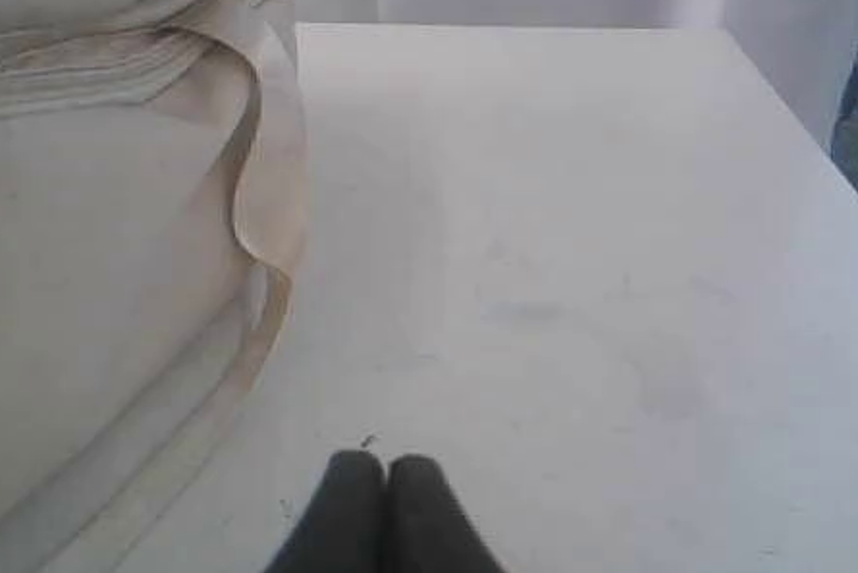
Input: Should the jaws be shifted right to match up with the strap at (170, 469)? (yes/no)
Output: no
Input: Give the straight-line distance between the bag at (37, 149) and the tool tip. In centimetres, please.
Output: My estimate: 16.9 centimetres.
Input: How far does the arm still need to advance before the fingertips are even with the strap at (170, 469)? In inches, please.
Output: Something like 7.7 inches.
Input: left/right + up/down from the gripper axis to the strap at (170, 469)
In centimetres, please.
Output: The gripper should go 7.4 centimetres left and 11.1 centimetres down.
